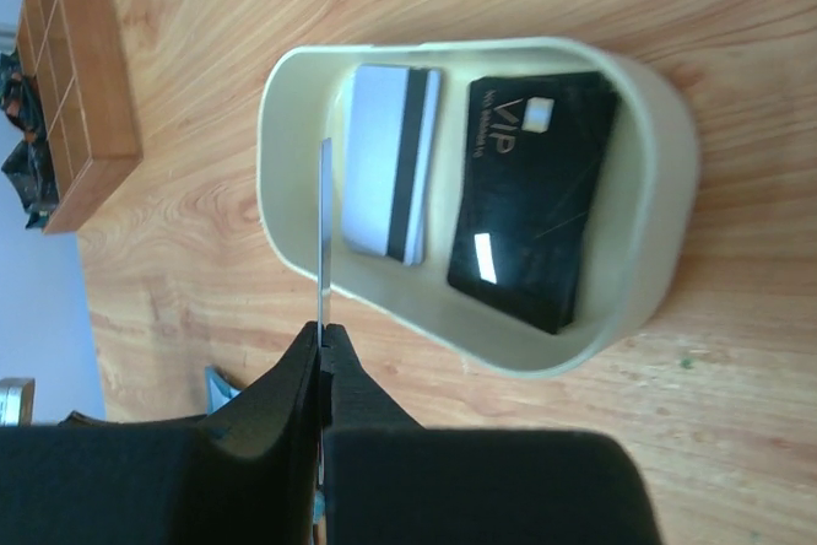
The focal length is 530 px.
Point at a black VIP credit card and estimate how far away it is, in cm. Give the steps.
Pixel: (541, 117)
Edges: (499, 308), (548, 75)
Span in the image = √((548 − 499)² + (308 − 75)²) = 238 px
Physical span ≈ 8.7 cm
Depth = focal length × physical span / span in the image = 530 × 8.7 / 238 = 19.4 cm
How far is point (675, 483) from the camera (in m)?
0.174
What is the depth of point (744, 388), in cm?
15.5
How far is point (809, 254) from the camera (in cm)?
13.9
